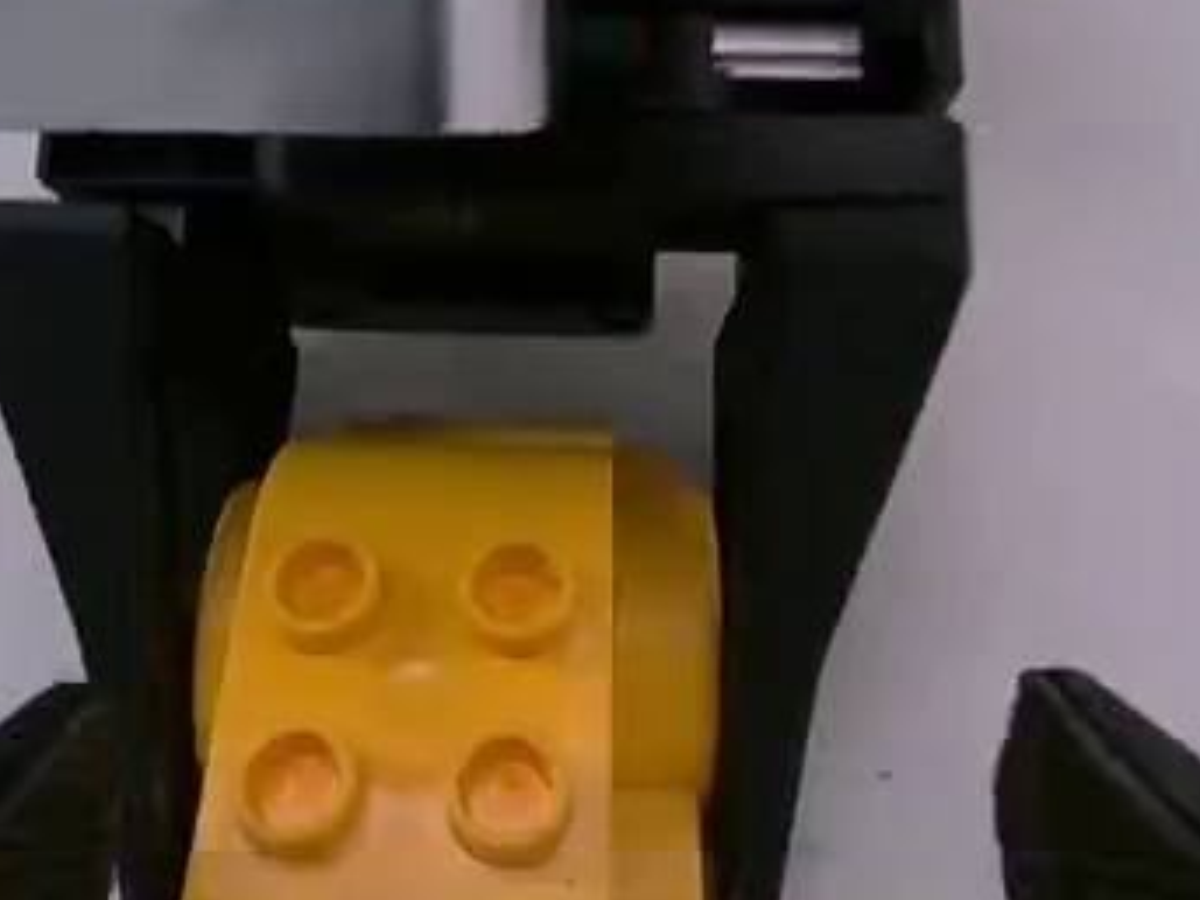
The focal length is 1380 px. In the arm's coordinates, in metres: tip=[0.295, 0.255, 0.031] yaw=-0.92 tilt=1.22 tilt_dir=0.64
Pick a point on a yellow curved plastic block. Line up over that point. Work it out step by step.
Yellow curved plastic block: at (460, 628)
Spot straight below the gripper: (568, 821)
Offset right in the picture ≈ -0.008 m
Offset up in the picture ≈ 0.015 m
Picture right, in the arm's axes = (cos(yaw), sin(yaw)) = (cos(-0.92), sin(-0.92)) = (0.606, -0.796)
Picture up, in the arm's axes = (-sin(yaw), cos(yaw)) = (0.796, 0.606)
Move = offset right × picture right + offset up × picture up = -0.008 × (0.606, -0.796) + 0.015 × (0.796, 0.606) = (0.007, 0.015) m
Goal = tip + move = (0.295, 0.255) + (0.007, 0.015) = (0.302, 0.270) m
Distance to move = √(0.007² + 0.015²) = 0.017 m
Lined up before moving (within 0.02 m)? 0.017 < 0.02, so yes
